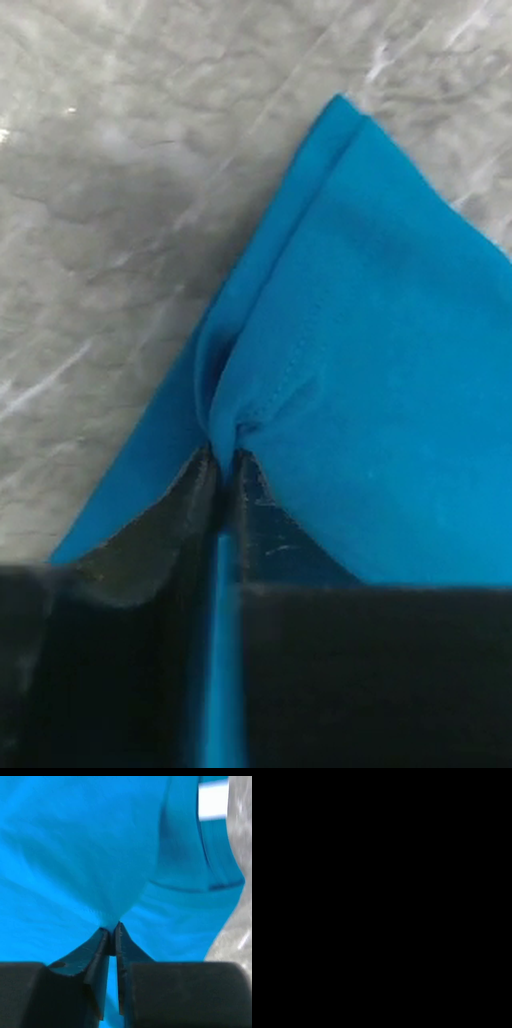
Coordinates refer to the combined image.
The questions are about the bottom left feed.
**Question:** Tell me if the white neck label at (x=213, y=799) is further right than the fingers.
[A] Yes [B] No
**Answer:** [A]

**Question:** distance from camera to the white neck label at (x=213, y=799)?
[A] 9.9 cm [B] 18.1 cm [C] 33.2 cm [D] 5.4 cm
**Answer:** [B]

